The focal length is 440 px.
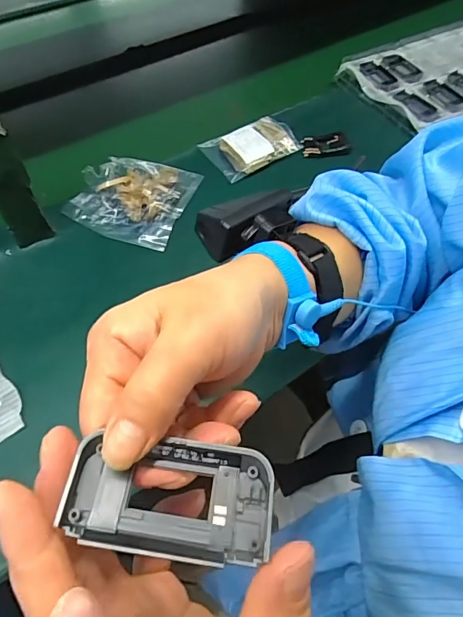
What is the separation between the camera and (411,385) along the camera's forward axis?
0.278 m

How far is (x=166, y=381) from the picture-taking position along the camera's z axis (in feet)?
0.557

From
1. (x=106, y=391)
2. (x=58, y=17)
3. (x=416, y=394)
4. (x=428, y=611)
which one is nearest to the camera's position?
(x=106, y=391)

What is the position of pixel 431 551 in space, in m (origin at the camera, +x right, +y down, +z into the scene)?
(0.095, 0.114, 0.228)

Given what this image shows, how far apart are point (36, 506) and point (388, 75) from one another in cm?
78.8

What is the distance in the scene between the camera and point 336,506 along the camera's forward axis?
431 mm

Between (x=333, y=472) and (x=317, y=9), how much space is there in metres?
1.304

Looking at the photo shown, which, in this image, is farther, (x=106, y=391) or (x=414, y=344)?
(x=414, y=344)

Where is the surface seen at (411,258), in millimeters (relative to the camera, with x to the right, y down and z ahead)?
(118, -34, 288)

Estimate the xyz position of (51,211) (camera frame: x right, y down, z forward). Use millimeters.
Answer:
(-227, -123, 537)

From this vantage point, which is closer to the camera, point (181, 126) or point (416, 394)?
point (416, 394)

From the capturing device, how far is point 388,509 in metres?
0.257

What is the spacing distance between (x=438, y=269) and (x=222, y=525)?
0.753 feet

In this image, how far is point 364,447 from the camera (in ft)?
1.398

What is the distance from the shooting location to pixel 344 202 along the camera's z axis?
28.3 centimetres

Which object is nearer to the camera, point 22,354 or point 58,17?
point 22,354

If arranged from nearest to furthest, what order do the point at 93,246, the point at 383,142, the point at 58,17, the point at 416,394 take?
the point at 416,394 → the point at 93,246 → the point at 383,142 → the point at 58,17

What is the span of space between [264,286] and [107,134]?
1.867ft

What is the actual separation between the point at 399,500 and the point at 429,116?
60.6 centimetres

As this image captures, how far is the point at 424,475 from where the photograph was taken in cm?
25.4

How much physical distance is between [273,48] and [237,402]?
906 mm

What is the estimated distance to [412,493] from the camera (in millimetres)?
252

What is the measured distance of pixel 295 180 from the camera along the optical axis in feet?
1.984
